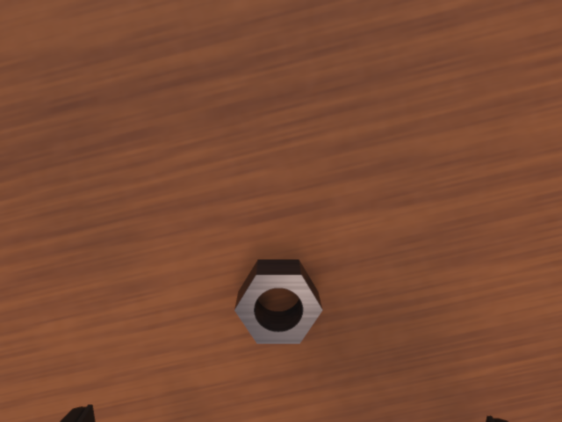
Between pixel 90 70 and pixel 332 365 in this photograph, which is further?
pixel 332 365

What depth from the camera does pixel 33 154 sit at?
128 millimetres

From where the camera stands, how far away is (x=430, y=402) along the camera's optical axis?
0.158 metres

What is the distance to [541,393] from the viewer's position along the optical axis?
0.157 meters

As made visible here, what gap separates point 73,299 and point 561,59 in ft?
0.607

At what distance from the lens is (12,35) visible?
4.67 inches

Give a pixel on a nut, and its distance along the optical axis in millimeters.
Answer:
[278, 321], 139 millimeters

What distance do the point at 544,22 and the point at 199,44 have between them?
0.107 meters

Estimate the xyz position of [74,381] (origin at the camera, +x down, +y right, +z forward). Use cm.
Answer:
(6.7, -8.1, 15.2)

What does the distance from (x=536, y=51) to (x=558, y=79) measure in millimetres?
12

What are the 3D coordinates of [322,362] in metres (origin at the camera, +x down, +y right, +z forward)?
(0.059, 0.016, 0.152)

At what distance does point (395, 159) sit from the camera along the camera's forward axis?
0.131m

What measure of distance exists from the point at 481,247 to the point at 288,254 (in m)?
0.070

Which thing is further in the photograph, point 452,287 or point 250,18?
point 452,287

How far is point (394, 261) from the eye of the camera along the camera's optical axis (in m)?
0.141

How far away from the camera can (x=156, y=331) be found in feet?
0.483

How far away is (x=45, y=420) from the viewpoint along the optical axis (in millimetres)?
157
